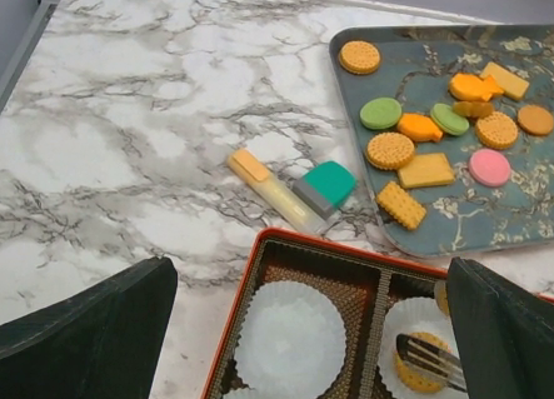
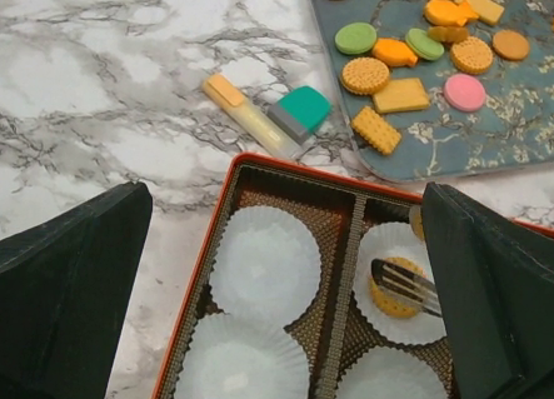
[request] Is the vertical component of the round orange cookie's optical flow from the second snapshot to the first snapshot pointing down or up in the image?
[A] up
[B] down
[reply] [B]
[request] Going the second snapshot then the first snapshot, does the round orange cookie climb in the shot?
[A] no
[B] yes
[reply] [A]
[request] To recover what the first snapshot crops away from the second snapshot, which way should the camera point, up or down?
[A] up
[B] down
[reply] [B]
